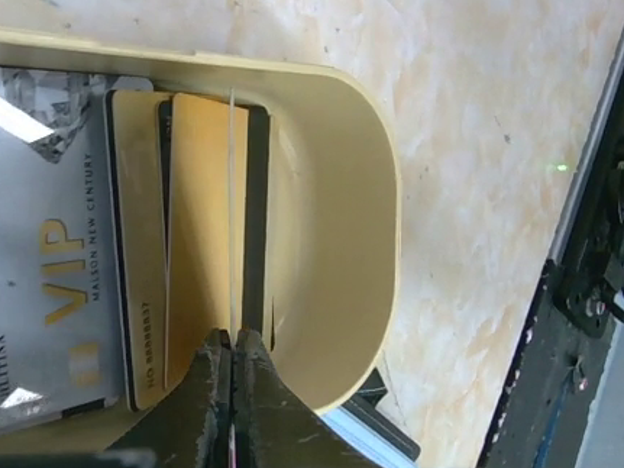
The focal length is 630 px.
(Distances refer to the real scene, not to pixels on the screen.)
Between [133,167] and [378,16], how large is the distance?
142 mm

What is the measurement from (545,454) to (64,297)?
1.152 ft

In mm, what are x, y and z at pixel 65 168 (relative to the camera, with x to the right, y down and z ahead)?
(-61, -16, 150)

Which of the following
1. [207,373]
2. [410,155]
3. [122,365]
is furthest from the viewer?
[410,155]

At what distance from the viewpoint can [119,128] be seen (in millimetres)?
156

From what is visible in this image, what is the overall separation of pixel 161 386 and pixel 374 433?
0.398 feet

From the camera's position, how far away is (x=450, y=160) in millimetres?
309

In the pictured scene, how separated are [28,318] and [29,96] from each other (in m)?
0.054

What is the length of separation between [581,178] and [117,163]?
344 millimetres

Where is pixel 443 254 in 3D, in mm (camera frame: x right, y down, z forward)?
(62, 10, 312)

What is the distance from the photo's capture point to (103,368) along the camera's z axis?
0.163 metres

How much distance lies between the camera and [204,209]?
17.6cm

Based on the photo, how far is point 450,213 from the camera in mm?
314

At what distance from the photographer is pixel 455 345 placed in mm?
329

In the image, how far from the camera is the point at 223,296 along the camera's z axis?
18.5cm

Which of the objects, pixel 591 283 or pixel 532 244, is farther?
pixel 591 283

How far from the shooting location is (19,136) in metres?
0.141

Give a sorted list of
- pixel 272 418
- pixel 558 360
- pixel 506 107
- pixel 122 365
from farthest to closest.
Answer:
pixel 558 360 > pixel 506 107 > pixel 122 365 > pixel 272 418

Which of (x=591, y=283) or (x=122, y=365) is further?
(x=591, y=283)

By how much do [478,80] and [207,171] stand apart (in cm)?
18.9

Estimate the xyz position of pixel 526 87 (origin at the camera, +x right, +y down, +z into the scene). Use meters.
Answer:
(0.113, -0.078, 0.357)

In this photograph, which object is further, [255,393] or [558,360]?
[558,360]

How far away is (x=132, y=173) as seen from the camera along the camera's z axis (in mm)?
160
